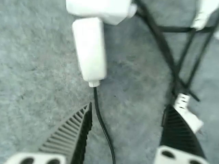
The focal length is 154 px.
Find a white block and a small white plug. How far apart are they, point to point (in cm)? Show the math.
White block: at (99, 9), depth ≈ 12.5 cm
Small white plug: at (186, 111), depth ≈ 17.5 cm
Difference across the image ≈ 13.3 cm
Depth difference = 17.5 − 12.5 = 5.0 cm
Total distance = √(difference across the image² + depth difference²) = √(13.3² + 5.0²) = 14.2 cm
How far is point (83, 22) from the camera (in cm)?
11.8
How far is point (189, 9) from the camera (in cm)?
15.9
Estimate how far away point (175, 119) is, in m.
0.103
